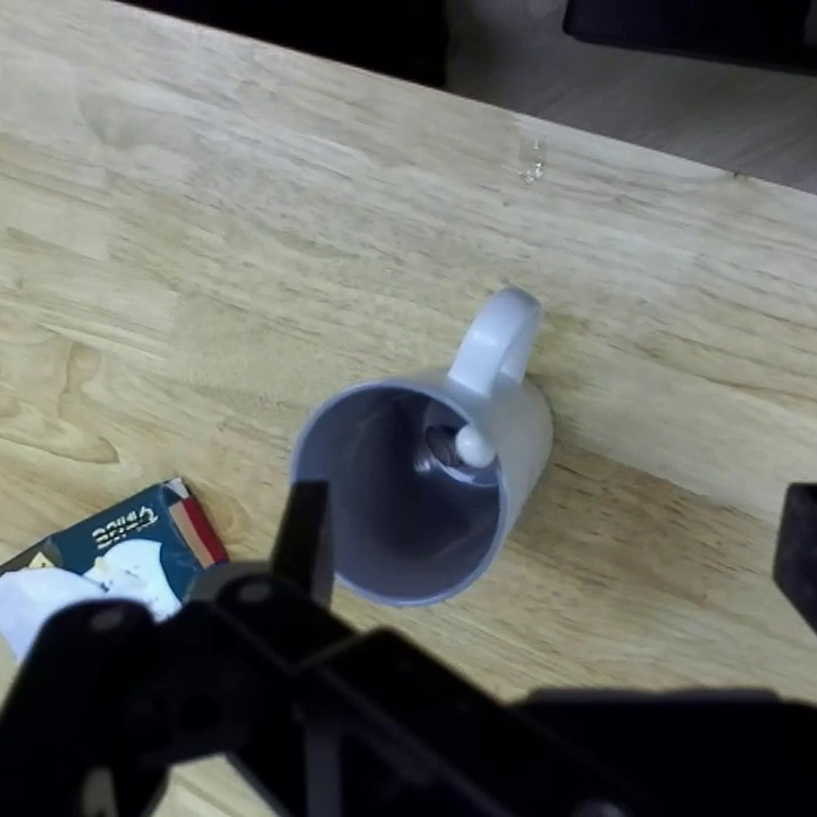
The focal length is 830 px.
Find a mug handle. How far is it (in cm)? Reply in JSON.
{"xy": [494, 353], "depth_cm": 30.4}
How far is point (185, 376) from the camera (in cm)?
47.9
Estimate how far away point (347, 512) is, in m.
0.341
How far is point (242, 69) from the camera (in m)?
0.432
